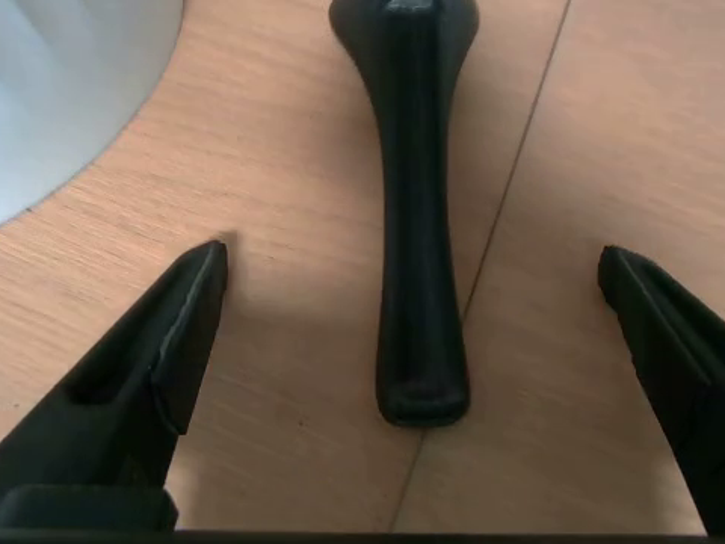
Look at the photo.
> What is the direct line distance between the surface at 283,475 and the surface at 410,315, in m? Round it.
roughly 0.05 m
> Determine the distance from the surface at 367,160 to the surface at 511,275. Answer in m. Round it.
Just about 0.05 m.
> Estimate the camera's range to the surface at 410,315. Answer in m. Round it.
I'd estimate 0.13 m.
